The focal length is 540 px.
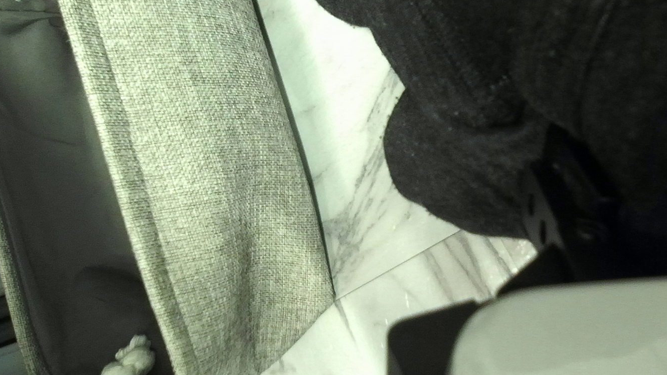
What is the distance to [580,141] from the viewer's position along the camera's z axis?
0.13m

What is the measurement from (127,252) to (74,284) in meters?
0.05

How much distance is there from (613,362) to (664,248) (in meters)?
0.05

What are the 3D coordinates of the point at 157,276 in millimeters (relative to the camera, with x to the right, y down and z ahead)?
(-84, 43, 272)

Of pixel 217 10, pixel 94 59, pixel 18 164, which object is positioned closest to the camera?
pixel 94 59

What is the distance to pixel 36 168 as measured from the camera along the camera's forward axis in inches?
17.05

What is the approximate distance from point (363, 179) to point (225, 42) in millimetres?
108

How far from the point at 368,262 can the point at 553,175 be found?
0.20 meters

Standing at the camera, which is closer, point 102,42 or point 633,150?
point 633,150

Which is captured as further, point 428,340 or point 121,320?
point 121,320

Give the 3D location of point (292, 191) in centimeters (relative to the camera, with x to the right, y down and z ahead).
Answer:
(-2.4, 0.2, 32.2)

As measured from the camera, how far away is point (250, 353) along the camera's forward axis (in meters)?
0.34

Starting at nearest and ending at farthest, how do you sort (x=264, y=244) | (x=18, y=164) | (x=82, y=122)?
(x=264, y=244)
(x=18, y=164)
(x=82, y=122)

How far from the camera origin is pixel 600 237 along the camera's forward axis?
105 mm

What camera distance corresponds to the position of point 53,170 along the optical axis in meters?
0.45

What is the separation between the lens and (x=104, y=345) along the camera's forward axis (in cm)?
40.5

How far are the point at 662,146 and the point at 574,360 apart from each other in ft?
0.19

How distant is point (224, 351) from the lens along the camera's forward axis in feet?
0.98

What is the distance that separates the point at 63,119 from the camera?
0.46m

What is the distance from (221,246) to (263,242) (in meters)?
0.04

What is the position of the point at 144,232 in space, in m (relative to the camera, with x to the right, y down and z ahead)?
(-0.091, 0.022, 0.272)

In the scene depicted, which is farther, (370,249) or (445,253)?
(370,249)

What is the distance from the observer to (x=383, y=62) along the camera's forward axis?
0.946 ft
